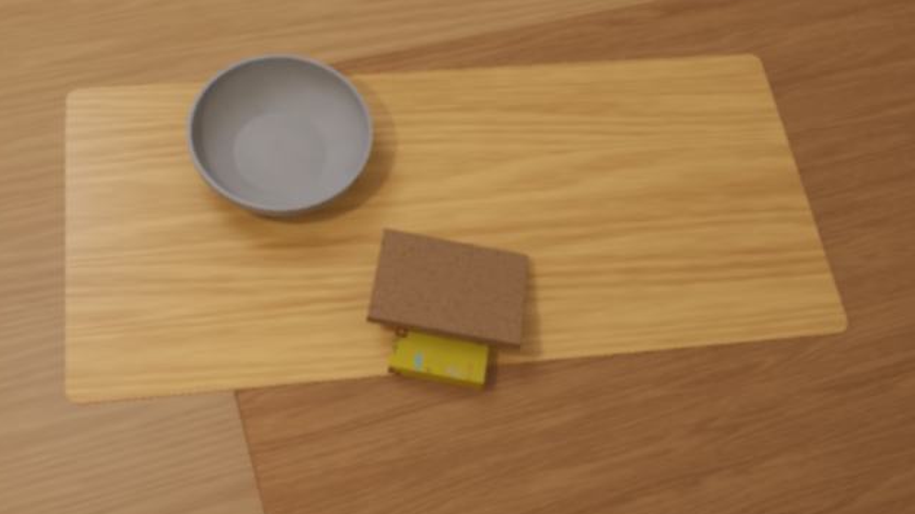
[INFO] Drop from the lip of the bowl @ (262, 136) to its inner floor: 3.2 cm
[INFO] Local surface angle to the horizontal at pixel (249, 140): 0 degrees
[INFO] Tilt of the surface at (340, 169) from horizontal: 29 degrees
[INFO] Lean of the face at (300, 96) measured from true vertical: 62 degrees
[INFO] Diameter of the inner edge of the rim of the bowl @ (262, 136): 13.4 cm
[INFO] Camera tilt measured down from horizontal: 62 degrees
